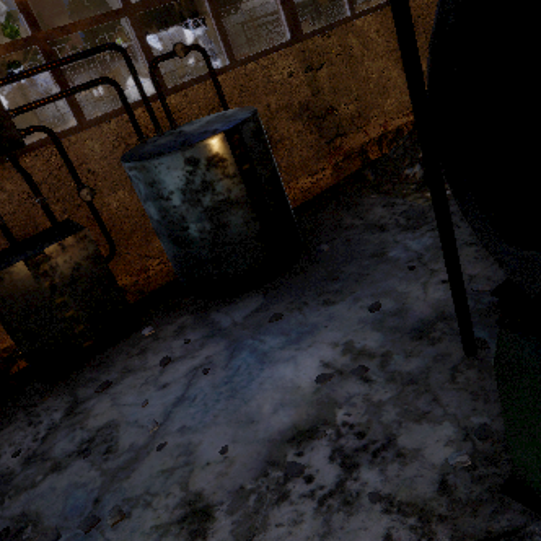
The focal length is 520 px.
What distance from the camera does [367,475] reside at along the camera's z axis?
396 centimetres

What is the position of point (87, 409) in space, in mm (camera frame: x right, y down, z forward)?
(-2089, 1619, 6162)

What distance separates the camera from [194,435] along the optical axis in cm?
509

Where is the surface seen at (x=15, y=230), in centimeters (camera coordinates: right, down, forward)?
(-342, -53, 733)

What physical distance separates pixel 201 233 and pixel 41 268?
1.98 m

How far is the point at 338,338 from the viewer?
5662 millimetres

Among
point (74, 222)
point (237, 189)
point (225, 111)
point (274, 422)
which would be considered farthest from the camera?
point (225, 111)

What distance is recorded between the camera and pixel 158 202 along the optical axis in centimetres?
696

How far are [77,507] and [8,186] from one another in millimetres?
4376

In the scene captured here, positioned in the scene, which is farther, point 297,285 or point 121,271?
point 121,271

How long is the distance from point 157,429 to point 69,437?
113 cm

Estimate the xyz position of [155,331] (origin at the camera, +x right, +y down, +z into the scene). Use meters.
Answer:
(-1.55, 0.85, 7.29)

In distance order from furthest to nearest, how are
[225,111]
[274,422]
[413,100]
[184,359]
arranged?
[225,111] → [184,359] → [274,422] → [413,100]

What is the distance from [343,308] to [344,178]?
4673mm

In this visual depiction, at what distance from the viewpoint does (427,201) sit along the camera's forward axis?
7.93 m

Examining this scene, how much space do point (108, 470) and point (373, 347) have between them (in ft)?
9.36

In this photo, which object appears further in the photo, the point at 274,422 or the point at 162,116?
the point at 162,116

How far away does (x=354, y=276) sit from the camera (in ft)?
22.1

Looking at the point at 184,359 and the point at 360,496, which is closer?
the point at 360,496

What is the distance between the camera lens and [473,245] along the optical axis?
6373mm

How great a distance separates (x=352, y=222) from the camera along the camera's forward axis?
8.25m

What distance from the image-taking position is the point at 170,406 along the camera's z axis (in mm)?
5645

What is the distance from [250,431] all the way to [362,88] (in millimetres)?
7531
